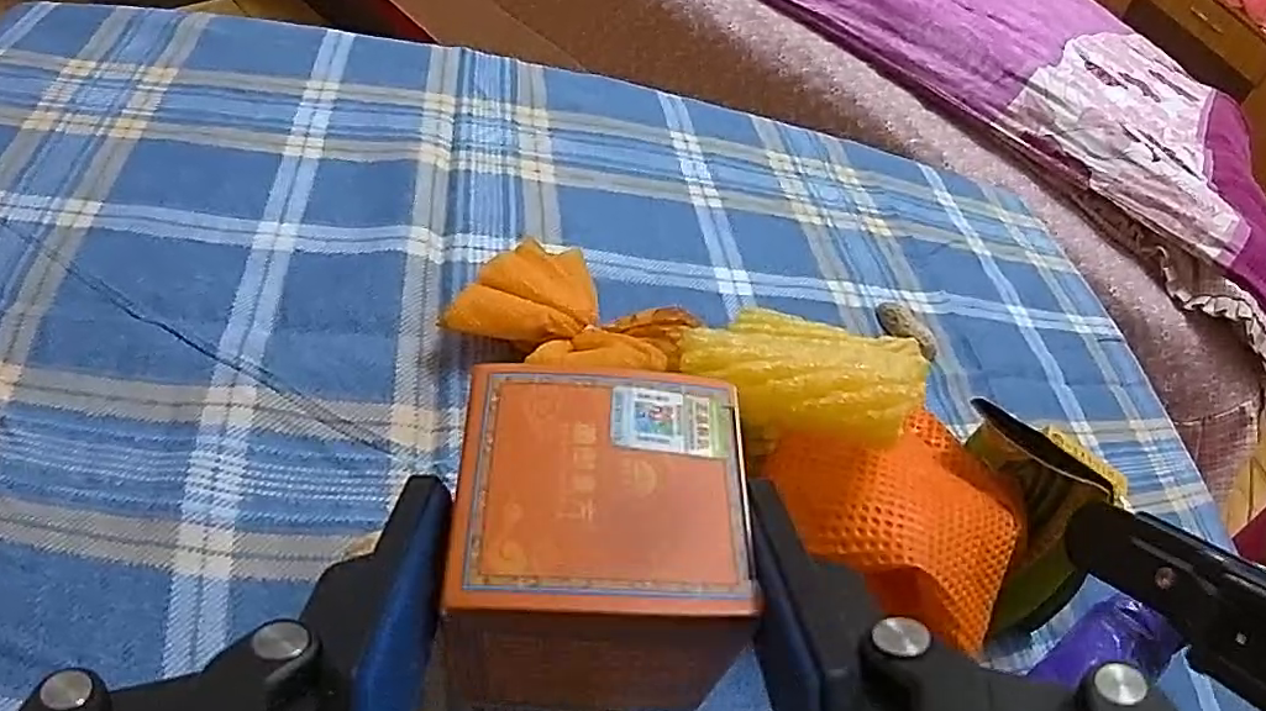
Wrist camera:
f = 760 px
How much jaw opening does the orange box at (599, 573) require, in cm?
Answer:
4.1 cm
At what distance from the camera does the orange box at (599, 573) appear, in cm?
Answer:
9.6 cm
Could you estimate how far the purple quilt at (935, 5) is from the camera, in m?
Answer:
0.773 m
